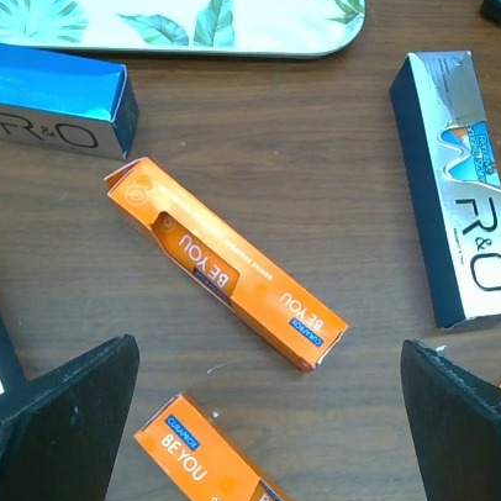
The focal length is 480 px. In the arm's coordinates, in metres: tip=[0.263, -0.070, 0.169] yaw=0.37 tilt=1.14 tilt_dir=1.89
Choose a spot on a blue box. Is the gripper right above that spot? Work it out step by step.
Blue box: pixel (9, 95)
Where the gripper would land: (252, 383)
Offset right in the image ≈ -0.147 m
Offset up in the image ≈ 0.159 m
Image right, in the arm's axes = (cos(yaw), sin(yaw)) = (cos(0.37), sin(0.37)) = (0.932, 0.362)
Image up, in the arm's axes = (-sin(yaw), cos(yaw)) = (-0.362, 0.932)
Move = offset right × image right + offset up × image up = -0.147 × (0.932, 0.362) + 0.159 × (-0.362, 0.932) = (-0.195, 0.095) m
New position = tip + move = (0.263, -0.070) + (-0.195, 0.095) = (0.068, 0.025) m
Distance to move = √((-0.195)² + 0.095²) = 0.217 m
Lined up (within 0.02 m)? 0.217 ≥ 0.02, so no
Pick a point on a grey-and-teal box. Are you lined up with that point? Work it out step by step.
Grey-and-teal box: pixel (462, 206)
Where the gripper would land: (252, 383)
Offset right in the image ≈ 0.128 m
Offset up in the image ≈ 0.107 m
Image right, in the arm's axes = (cos(yaw), sin(yaw)) = (cos(0.37), sin(0.37)) = (0.932, 0.362)
Image up, in the arm's axes = (-sin(yaw), cos(yaw)) = (-0.362, 0.932)
Move = offset right × image right + offset up × image up = 0.128 × (0.932, 0.362) + 0.107 × (-0.362, 0.932) = (0.081, 0.146) m
New position = tip + move = (0.263, -0.070) + (0.081, 0.146) = (0.344, 0.076) m
Distance to move = √(0.081² + 0.146²) = 0.167 m
Lined up (within 0.02 m)? 0.167 ≥ 0.02, so no
